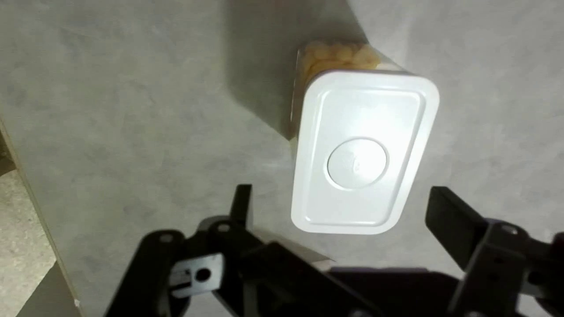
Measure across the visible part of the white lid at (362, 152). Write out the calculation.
True span ≈ 10.5 cm
Edges: (298, 146), (420, 158)
Span in pixels = √((420 − 298)² + (158 − 146)²) = 123 px
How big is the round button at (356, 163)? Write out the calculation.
True span ≈ 5.0 cm
Edges: (328, 173), (385, 154)
Span in pixels = √((385 − 328)² + (173 − 154)²) = 60 px
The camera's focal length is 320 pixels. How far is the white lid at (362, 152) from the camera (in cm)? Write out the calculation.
Depth = focal length × true span / span in pixels = 320 × 10.5 / 123 = 27.3 cm
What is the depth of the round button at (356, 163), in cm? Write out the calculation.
Depth = focal length × true span / span in pixels = 320 × 5.0 / 60 = 26.7 cm
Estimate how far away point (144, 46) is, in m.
0.380
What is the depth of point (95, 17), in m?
0.363
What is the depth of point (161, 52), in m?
0.384
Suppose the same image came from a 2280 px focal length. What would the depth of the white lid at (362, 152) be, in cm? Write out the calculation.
Depth = focal length × true span / span in pixels = 2280 × 10.5 / 123 = 194.6 cm
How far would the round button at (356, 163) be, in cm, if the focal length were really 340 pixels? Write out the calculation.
Depth = focal length × true span / span in pixels = 340 × 5.0 / 60 = 28.3 cm
